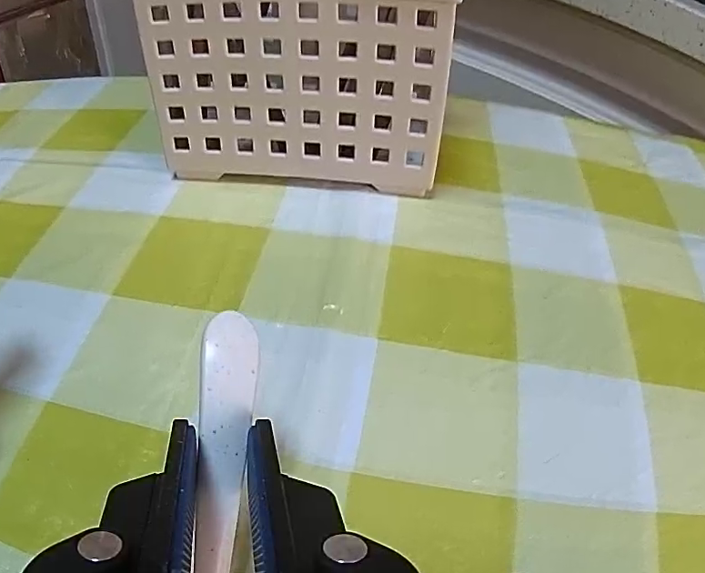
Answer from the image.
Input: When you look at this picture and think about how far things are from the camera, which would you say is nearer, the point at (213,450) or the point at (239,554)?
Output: the point at (213,450)
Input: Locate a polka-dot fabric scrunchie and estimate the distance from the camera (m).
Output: I'd need a view that shows the polka-dot fabric scrunchie, and this one doesn't.
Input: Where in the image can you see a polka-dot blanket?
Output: There isn't a polka-dot blanket in this view.
